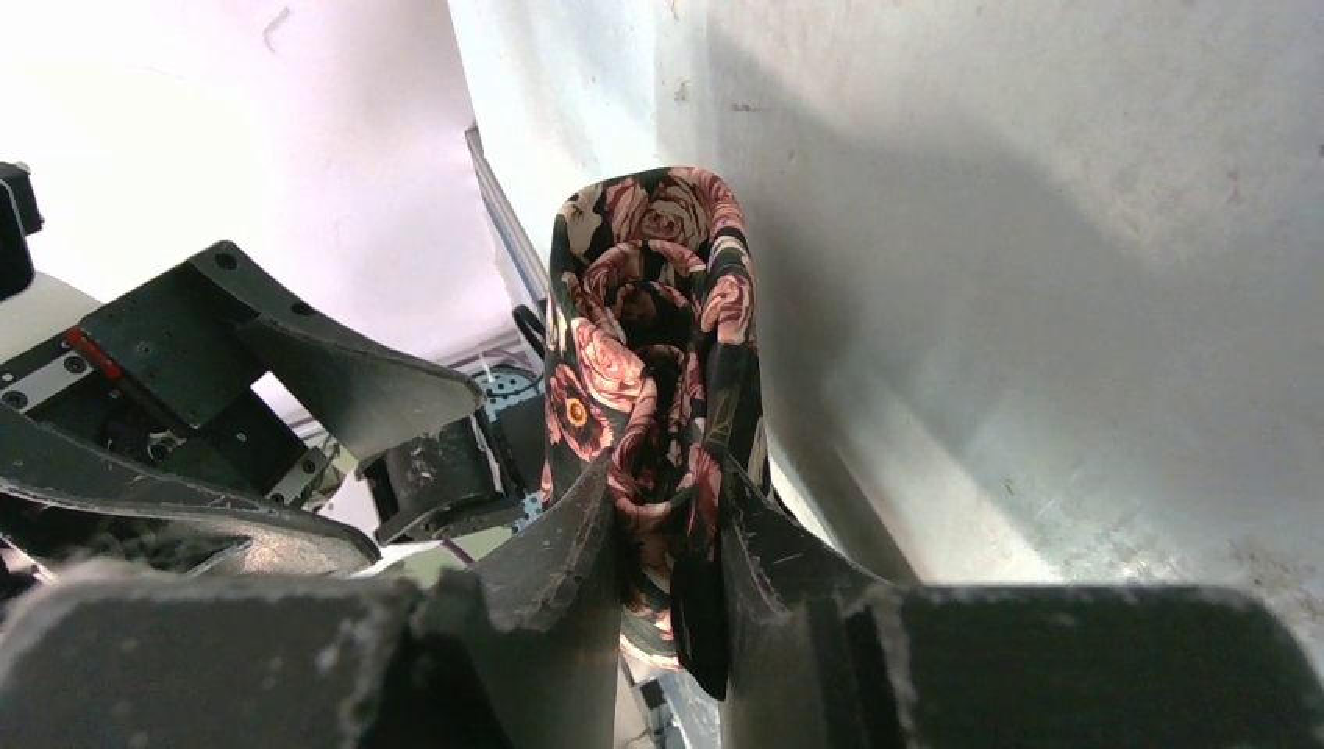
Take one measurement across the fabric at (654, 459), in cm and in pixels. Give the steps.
Real span ≈ 10.9 cm
Edges: (654, 170), (654, 663)
Span in pixels = 663 - 170 = 493 px
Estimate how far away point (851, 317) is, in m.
0.14
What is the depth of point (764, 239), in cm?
16.1
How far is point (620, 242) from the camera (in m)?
0.16
